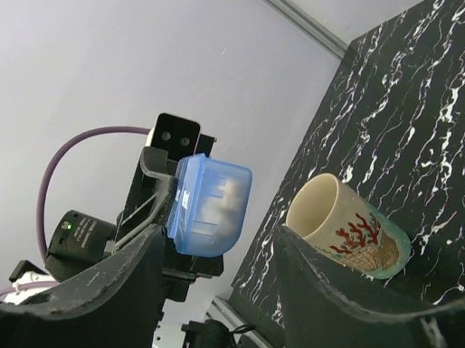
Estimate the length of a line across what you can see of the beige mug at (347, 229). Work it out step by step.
True span ≈ 15.7 cm
Edges: (298, 191), (399, 270)
Span in pixels = √((399 - 298)² + (270 - 191)²) = 128 px
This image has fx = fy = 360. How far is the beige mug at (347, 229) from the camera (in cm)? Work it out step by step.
Distance from the camera = focal length × true span / span in pixels = 360 × 15.7 / 128 = 44.2 cm
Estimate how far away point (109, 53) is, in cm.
78.1
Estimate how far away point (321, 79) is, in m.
0.927
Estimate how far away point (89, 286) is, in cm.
8.6
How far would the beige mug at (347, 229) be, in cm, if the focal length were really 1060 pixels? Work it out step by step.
Distance from the camera = focal length × true span / span in pixels = 1060 × 15.7 / 128 = 130.0 cm
